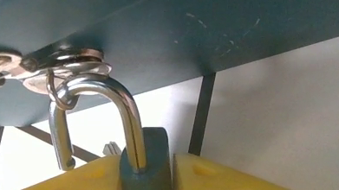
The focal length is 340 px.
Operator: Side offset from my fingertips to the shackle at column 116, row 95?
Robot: left 0.7 cm
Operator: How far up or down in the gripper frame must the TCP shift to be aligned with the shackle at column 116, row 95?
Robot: up 3.1 cm
